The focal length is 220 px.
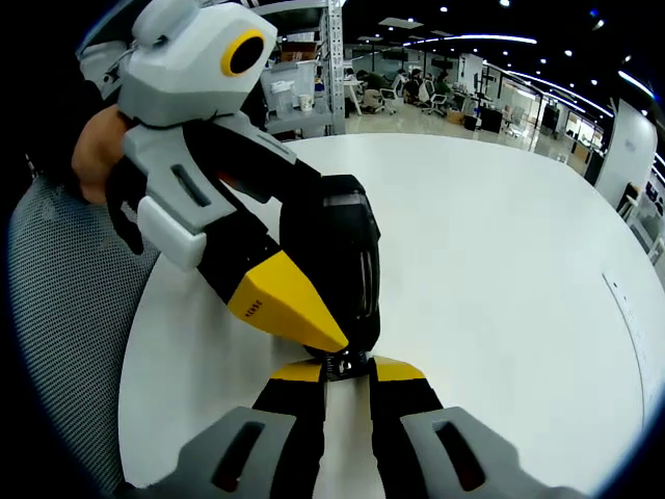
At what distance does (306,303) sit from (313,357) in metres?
0.069

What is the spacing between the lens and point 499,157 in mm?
365

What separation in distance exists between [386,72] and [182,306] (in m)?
5.758

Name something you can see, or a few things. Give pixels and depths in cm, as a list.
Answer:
- nearly retracted blade [346,360]: 11.3 cm

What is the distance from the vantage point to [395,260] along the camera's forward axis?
17.8 cm

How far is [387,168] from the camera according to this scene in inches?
11.62

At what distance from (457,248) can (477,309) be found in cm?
6.3

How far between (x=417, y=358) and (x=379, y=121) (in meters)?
3.912

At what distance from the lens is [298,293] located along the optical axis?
0.076 metres

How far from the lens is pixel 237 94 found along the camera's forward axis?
0.294ft

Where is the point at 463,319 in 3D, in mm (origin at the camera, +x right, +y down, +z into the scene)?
(89, 46, 136)

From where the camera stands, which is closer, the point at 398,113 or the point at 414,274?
the point at 414,274

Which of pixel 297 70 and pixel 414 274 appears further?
pixel 297 70

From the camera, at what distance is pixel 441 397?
0.335ft

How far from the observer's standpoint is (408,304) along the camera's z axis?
15.0 centimetres

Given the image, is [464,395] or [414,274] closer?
[464,395]

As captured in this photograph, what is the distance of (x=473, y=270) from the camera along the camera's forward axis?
0.543 feet

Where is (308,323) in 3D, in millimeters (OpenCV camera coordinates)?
(-11, 24, 75)
